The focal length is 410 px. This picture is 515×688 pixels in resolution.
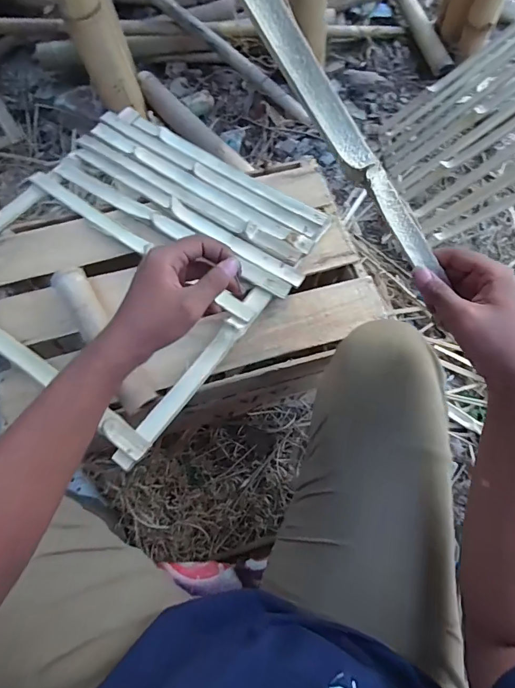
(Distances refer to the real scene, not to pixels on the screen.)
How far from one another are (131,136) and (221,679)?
0.79 metres

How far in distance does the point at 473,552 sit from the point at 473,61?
1.11 metres

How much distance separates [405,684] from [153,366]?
44.5 centimetres

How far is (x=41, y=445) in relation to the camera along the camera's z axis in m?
0.33

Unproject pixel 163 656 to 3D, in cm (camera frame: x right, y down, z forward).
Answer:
(-8.0, 25.7, 37.3)

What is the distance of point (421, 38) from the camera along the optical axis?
3.835 feet

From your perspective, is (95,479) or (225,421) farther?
(225,421)

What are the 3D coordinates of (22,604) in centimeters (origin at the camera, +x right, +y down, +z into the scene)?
(-21.1, 22.7, 39.0)

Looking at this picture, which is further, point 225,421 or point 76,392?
point 225,421

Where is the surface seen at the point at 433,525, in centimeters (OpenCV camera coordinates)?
(18.1, 18.2, 44.7)

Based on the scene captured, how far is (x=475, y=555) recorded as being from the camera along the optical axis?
394mm

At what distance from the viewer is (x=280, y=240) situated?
2.102 feet

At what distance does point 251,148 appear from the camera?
115.4 centimetres

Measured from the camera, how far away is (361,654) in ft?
1.35

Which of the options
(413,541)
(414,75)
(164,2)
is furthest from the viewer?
(414,75)

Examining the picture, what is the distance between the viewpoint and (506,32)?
2.923 ft

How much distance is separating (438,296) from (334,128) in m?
0.18

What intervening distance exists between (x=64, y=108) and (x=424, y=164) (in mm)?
1034

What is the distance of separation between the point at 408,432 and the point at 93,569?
363 millimetres

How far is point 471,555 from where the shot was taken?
40.0 centimetres

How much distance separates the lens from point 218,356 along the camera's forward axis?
1.925ft

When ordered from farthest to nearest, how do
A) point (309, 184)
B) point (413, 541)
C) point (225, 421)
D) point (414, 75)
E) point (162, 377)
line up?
point (414, 75) > point (225, 421) > point (309, 184) > point (162, 377) > point (413, 541)

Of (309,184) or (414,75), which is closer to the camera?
(309,184)
